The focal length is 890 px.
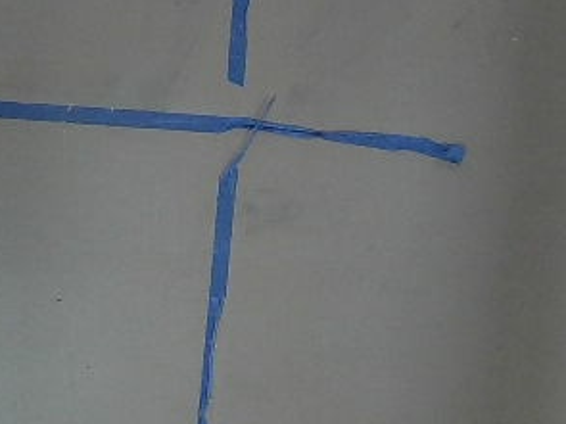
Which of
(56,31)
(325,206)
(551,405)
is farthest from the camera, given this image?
(551,405)

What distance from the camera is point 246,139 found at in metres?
0.51

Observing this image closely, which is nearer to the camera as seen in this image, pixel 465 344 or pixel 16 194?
pixel 16 194

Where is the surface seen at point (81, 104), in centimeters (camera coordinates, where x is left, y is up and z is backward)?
(11.4, 6.1, -49.4)

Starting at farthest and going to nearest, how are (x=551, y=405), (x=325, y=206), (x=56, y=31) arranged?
(x=551, y=405)
(x=325, y=206)
(x=56, y=31)

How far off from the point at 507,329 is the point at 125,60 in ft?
0.89

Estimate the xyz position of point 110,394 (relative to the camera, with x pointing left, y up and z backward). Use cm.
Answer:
(10.1, -10.7, -51.8)

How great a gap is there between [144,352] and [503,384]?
21.2 centimetres

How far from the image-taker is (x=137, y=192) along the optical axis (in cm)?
50.5

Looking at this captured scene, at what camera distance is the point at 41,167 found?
495 mm

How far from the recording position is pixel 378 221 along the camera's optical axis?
1.728 ft

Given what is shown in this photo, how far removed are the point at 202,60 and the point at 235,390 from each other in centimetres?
19.3

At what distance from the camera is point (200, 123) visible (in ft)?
1.66

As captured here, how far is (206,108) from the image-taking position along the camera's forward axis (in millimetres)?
504

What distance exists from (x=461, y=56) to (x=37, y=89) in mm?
242

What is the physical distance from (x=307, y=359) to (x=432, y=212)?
0.368 feet

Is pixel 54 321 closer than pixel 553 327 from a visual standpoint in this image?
Yes

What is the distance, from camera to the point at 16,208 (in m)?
0.50

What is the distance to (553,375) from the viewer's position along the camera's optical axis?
21.78 inches

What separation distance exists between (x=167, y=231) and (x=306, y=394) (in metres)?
0.13

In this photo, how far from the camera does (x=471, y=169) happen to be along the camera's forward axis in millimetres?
530

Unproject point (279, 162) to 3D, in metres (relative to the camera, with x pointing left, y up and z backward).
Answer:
(0.003, 0.029, -0.514)

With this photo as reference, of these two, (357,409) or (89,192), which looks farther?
(357,409)
